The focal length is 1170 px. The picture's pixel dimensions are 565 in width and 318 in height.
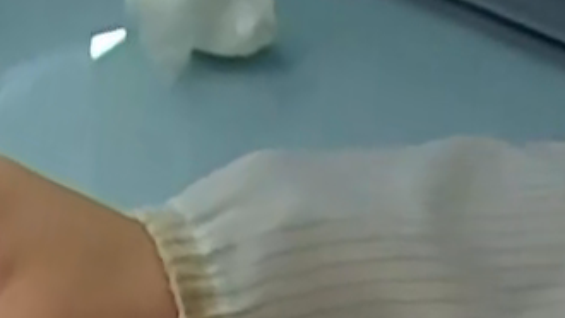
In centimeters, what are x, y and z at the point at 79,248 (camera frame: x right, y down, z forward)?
(-4.7, 2.1, 26.9)

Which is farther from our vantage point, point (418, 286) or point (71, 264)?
point (418, 286)

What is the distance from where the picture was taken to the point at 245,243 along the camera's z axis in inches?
10.85

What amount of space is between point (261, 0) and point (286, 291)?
267 mm

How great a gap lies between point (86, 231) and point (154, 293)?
0.078 ft

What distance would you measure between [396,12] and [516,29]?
6.5cm

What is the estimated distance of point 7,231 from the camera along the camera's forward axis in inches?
10.50

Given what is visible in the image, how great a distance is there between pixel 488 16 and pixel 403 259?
0.290 m

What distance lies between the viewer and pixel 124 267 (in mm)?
267

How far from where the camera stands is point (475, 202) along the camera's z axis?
1.038 feet

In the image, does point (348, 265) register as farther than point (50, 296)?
Yes

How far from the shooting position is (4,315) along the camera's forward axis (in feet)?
0.840

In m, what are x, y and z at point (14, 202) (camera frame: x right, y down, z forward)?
(-0.063, 0.010, 0.271)

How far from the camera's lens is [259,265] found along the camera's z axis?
275 millimetres

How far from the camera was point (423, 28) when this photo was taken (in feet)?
1.921

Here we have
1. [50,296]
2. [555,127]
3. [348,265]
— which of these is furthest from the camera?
[555,127]

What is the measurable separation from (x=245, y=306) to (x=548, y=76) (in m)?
0.315

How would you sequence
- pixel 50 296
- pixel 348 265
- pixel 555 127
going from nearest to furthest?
pixel 50 296
pixel 348 265
pixel 555 127

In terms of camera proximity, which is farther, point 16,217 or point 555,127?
point 555,127

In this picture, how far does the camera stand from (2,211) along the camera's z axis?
0.880 feet

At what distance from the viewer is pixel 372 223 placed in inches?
11.50

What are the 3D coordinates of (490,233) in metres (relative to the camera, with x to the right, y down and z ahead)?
(0.055, 0.020, 0.311)

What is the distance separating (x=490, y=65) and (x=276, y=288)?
31.7 cm
